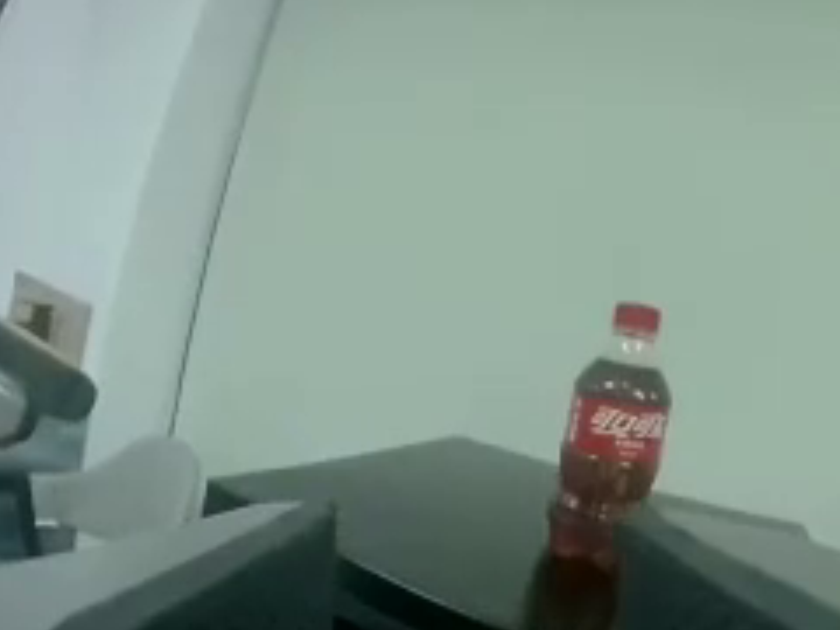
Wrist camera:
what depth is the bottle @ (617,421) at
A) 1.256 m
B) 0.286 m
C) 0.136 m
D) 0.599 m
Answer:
B
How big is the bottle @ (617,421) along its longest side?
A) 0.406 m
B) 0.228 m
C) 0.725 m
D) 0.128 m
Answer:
D
